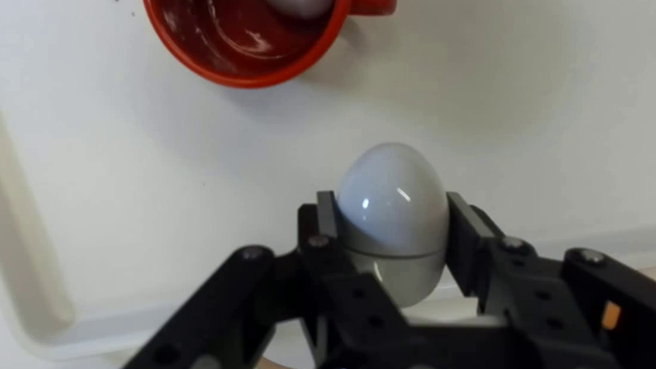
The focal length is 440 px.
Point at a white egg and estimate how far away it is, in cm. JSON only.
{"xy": [390, 197], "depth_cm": 14.8}
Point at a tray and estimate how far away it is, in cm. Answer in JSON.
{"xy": [131, 169], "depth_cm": 29.5}
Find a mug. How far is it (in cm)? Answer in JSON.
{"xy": [245, 46], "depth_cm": 24.9}
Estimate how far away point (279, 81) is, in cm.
18.9
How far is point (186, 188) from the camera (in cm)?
29.5
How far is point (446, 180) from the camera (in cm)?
27.9
